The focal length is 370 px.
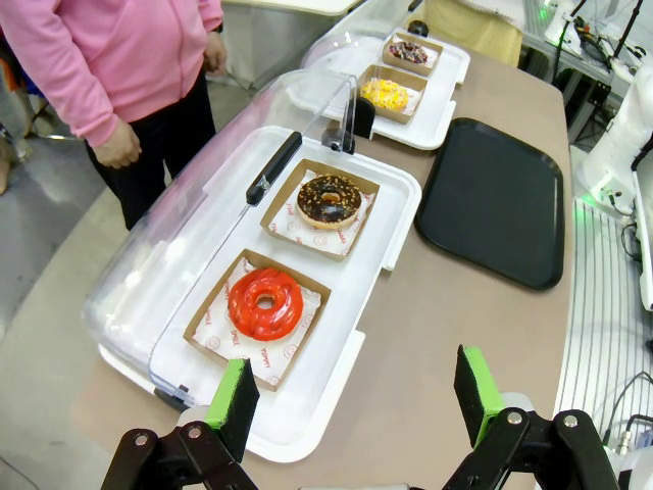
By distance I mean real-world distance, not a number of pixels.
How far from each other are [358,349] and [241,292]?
15.5 cm

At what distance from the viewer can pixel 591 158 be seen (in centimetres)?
77.0

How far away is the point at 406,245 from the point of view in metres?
0.54

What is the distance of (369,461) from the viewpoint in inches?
14.96

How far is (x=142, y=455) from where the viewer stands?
0.265 ft

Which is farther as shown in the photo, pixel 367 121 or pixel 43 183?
pixel 43 183

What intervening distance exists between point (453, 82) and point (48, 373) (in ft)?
5.87

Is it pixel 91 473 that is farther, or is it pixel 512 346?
pixel 91 473

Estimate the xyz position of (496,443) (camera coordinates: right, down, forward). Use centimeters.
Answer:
(4.4, 5.0, 7.9)

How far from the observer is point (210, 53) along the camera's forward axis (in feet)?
2.60

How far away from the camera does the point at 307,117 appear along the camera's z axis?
0.41 meters

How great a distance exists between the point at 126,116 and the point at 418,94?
2.095 feet

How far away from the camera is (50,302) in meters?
1.35

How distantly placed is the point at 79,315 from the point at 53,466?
674mm

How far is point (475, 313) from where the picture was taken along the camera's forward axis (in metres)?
0.48

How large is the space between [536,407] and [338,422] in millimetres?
273

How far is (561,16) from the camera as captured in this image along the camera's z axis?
1.32 meters

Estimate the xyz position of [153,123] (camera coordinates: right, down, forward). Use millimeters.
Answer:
(-405, -298, 767)

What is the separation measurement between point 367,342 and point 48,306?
5.240 ft

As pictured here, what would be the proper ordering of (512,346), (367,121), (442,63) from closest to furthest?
(512,346) → (367,121) → (442,63)

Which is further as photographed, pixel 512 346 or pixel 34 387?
pixel 34 387

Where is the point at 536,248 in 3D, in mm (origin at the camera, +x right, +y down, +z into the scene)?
(352, -3, 553)

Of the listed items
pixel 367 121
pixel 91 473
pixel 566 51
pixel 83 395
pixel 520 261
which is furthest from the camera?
pixel 566 51
